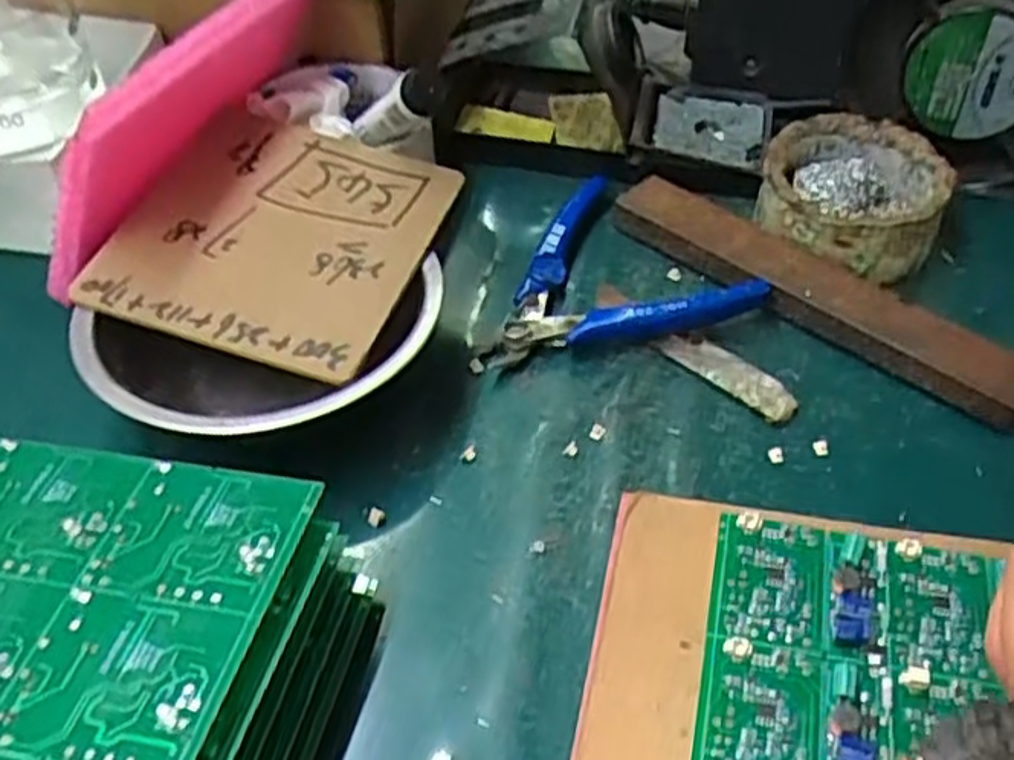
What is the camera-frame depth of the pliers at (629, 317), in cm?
39.9
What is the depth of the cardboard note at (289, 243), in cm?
36.5
